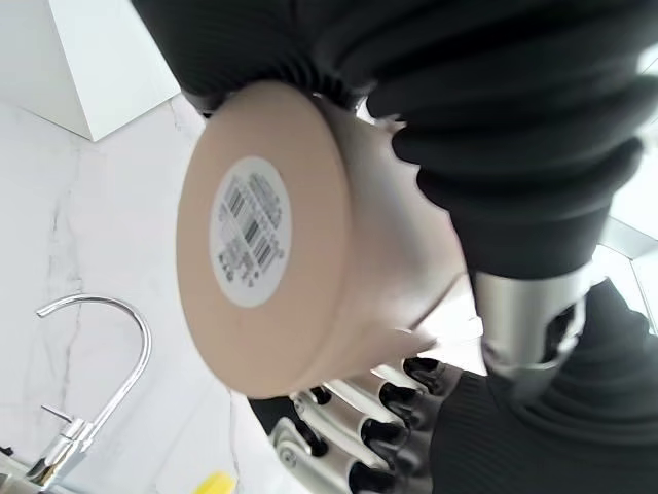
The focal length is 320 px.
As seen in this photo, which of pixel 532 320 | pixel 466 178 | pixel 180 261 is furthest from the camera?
pixel 180 261

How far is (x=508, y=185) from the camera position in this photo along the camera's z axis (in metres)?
0.06

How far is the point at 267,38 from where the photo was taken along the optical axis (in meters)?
0.07

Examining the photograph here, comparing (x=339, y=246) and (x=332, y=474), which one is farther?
(x=332, y=474)

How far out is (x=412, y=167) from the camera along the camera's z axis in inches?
3.42

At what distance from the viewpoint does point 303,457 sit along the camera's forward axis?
0.415 feet

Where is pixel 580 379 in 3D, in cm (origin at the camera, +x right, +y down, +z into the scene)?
(7.3, 3.4, 9.5)

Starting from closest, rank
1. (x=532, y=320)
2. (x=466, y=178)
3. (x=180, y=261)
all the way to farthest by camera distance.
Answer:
1. (x=466, y=178)
2. (x=532, y=320)
3. (x=180, y=261)

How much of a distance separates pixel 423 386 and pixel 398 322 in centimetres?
4.8

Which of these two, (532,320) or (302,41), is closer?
(302,41)

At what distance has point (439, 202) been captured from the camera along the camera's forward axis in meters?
0.07

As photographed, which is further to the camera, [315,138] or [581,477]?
[581,477]

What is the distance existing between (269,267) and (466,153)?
5.2cm

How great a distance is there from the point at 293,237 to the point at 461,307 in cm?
7.0

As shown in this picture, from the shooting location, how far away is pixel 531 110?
0.05m

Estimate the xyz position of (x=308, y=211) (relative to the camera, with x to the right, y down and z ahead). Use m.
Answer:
(-0.006, -0.013, 0.076)

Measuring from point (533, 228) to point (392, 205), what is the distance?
3.1 centimetres

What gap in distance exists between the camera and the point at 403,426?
0.12 m

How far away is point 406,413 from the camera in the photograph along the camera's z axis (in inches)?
4.95

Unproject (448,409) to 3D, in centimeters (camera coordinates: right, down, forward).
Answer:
(4.1, 5.2, 11.7)

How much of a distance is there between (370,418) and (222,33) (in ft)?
0.43

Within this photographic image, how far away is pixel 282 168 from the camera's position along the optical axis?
0.08 metres

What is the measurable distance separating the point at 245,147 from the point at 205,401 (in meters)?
0.78
